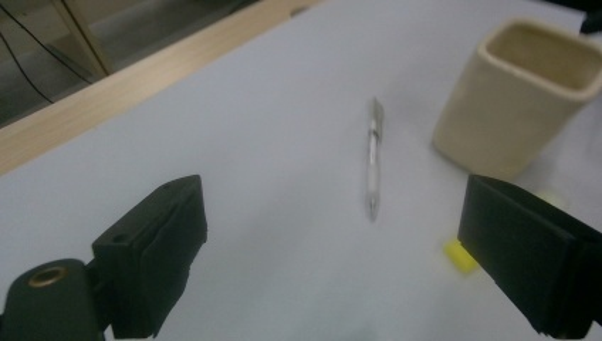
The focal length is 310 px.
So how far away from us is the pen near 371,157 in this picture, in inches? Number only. 11.4
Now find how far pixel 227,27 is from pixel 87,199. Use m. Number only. 0.325
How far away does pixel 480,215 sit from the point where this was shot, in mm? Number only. 85
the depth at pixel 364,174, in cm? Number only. 28.7
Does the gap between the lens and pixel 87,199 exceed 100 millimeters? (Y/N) Y
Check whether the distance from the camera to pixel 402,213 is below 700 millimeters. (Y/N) Y
